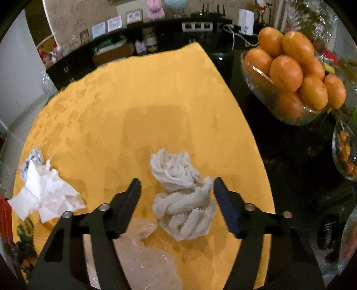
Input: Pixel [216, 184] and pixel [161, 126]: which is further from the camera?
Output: pixel [161, 126]
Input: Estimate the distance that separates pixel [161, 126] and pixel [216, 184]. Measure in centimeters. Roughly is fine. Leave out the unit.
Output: 11
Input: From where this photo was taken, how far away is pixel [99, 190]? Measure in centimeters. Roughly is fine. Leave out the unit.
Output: 14
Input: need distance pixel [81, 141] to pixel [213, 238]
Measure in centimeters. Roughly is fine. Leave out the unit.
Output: 22
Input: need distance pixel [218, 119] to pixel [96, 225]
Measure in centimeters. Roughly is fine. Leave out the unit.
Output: 17
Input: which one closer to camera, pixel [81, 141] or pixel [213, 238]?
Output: pixel [213, 238]
